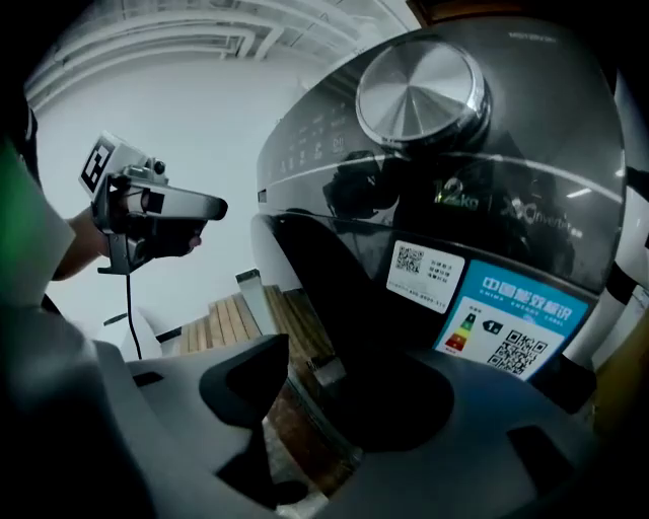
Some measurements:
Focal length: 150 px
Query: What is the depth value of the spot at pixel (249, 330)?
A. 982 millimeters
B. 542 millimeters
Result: A
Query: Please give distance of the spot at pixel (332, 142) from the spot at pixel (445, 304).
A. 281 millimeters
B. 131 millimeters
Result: B
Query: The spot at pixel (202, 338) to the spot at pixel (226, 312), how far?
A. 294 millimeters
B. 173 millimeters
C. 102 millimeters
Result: A
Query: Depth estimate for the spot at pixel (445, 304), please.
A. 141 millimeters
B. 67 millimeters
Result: B
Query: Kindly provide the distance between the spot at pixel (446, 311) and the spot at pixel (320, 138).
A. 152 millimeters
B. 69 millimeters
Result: A
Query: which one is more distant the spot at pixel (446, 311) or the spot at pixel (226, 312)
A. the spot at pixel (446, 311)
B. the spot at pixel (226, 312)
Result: B
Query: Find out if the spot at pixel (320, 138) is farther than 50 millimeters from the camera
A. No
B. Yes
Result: B
